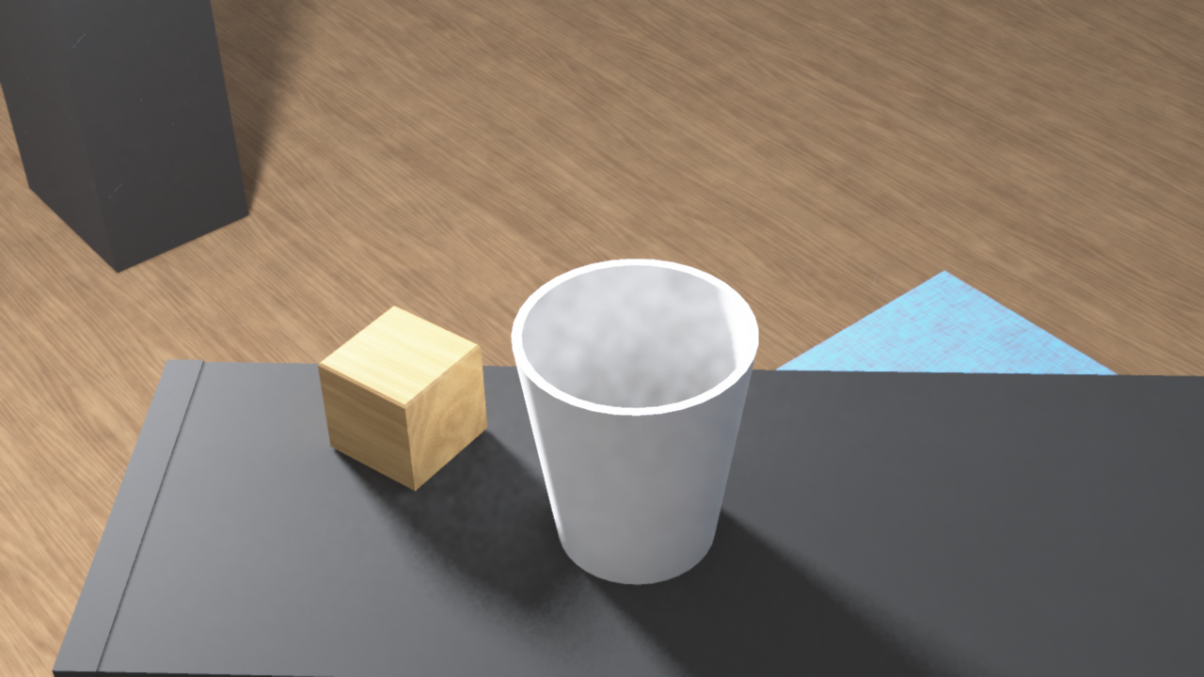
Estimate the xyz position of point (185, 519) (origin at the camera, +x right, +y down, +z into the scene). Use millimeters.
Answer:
(-147, 64, 613)

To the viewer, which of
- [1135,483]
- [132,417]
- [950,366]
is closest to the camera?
[1135,483]

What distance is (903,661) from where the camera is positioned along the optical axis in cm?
55.7

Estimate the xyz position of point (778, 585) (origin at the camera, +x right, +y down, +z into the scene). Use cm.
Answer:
(5.9, 8.3, 58.4)

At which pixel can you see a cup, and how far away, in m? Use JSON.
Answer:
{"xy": [635, 461], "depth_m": 0.537}

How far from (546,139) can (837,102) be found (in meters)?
0.515

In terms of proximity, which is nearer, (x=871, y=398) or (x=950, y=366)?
(x=871, y=398)

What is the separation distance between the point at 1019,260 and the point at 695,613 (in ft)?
7.139

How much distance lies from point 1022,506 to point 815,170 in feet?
7.476

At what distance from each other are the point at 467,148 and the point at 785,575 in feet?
7.850

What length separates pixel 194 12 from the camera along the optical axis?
99.59 inches

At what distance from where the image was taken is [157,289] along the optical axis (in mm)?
2639

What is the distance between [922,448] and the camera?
0.634 metres

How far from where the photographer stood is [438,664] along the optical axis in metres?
0.560

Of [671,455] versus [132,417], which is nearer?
[671,455]

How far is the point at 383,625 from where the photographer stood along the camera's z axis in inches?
22.56

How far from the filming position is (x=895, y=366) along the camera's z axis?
142.9 cm

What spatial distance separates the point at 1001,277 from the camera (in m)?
2.621
